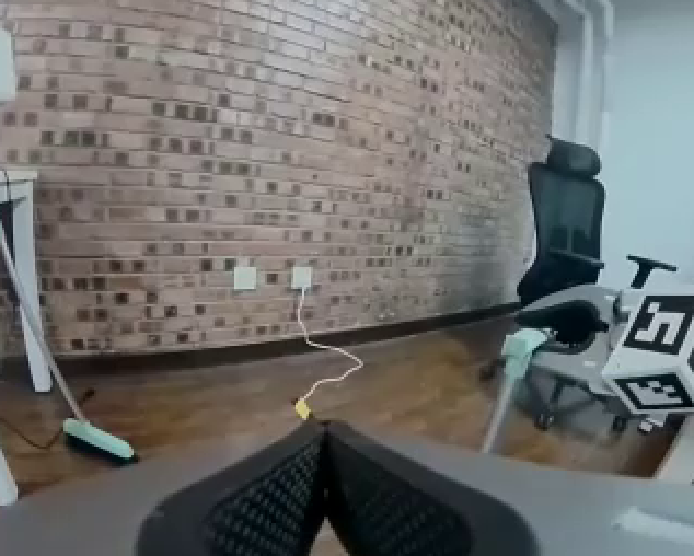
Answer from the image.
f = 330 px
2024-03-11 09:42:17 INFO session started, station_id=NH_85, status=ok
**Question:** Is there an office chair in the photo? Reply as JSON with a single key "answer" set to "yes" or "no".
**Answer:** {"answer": "yes"}

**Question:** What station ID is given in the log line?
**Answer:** The station ID is NH_85.

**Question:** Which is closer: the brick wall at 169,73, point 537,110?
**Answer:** The brick wall at 169,73 is nearer.

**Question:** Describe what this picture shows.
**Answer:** A robot's dark gripper points into a room with a brick wall, a wooden floor, a broom on the left, a white cord plugged into a wall outlet, and a black office chair on the right next to a white block with black square markers.

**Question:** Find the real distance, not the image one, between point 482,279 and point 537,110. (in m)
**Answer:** Somewhere around 1.32m.

